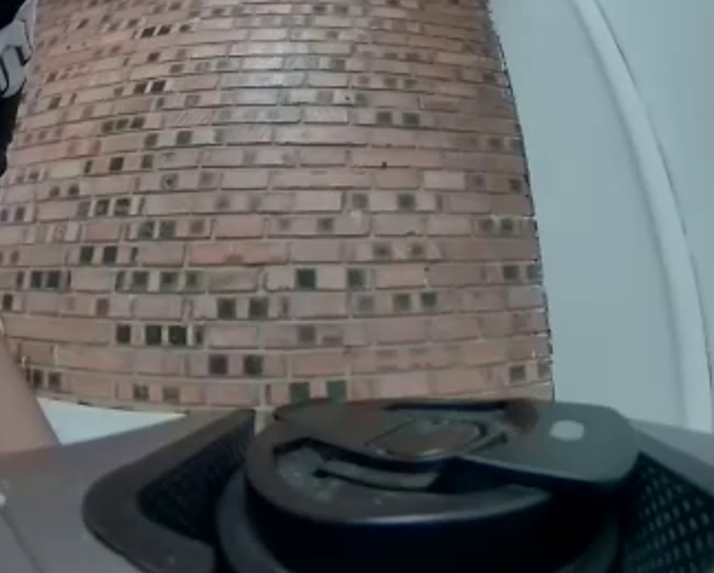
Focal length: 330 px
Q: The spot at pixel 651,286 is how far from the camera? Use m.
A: Looks like 0.409 m.
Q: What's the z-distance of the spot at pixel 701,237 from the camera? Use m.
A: Depth: 0.307 m.
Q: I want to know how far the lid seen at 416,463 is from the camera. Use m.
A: Depth: 0.080 m.
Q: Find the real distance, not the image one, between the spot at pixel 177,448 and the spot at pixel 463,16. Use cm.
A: About 127.7 cm, straight-line.
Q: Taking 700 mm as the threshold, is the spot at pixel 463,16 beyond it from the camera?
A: Yes.
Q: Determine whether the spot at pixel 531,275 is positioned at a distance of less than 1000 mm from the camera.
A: Yes.
